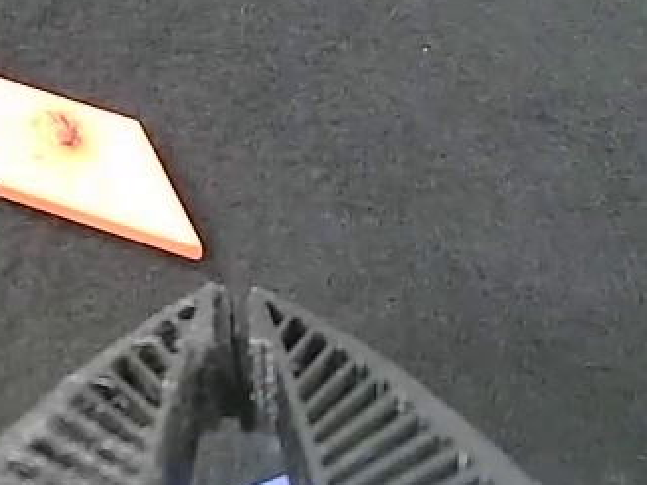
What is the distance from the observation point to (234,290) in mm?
196

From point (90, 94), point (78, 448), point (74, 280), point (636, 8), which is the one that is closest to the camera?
point (78, 448)

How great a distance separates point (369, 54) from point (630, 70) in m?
0.068

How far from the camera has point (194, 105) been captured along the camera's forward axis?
8.50 inches

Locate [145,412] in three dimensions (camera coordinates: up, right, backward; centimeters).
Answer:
(-2.0, -2.1, -10.9)

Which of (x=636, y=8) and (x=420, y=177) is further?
(x=636, y=8)

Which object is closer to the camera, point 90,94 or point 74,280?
point 74,280

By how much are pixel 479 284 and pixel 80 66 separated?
0.109 m

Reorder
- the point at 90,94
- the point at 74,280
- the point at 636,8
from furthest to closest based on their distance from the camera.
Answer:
the point at 636,8
the point at 90,94
the point at 74,280

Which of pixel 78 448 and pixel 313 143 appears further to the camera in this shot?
pixel 313 143

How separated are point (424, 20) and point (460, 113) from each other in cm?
3.0

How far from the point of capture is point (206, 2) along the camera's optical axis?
23.0cm

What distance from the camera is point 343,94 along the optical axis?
0.221 m

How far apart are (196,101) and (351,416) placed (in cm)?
12.6

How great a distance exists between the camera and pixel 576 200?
21.3cm

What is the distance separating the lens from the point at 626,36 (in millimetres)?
237

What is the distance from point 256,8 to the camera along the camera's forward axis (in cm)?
23.0

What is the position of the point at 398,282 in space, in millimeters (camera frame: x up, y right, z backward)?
(-9, 17, -200)

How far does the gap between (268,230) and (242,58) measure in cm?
4.9

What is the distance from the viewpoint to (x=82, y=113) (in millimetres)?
200

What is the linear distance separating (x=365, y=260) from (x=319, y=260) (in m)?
0.010

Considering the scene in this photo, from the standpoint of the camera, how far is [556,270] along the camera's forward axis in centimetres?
20.5

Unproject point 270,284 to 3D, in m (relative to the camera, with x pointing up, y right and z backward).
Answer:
(-0.009, -0.012, -0.197)
